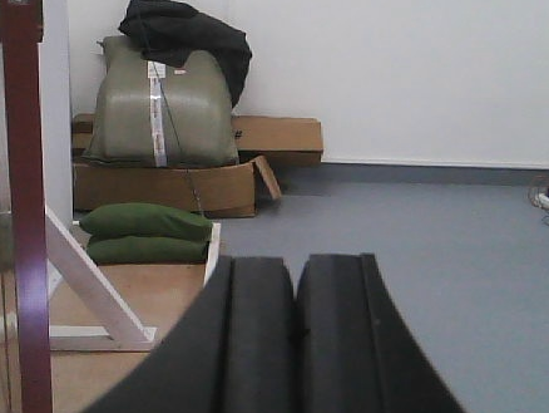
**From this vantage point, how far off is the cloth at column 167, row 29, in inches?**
108.0 inches

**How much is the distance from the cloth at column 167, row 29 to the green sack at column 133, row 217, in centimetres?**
93.7 centimetres

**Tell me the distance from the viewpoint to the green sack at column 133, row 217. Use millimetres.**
2199 millimetres

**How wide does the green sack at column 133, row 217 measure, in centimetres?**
11.1 centimetres

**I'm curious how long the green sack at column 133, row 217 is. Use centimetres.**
45.3 centimetres

